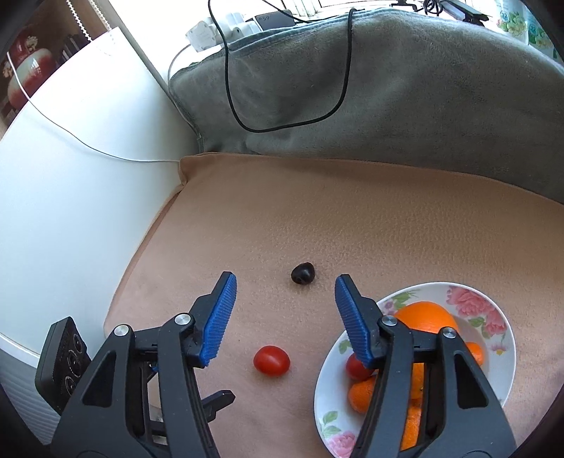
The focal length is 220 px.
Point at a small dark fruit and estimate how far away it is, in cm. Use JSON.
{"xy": [304, 272], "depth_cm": 21.3}
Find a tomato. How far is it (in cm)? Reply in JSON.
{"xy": [271, 360], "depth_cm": 16.6}
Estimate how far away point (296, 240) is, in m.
0.26
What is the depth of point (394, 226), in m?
0.22
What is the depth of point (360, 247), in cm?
22.0
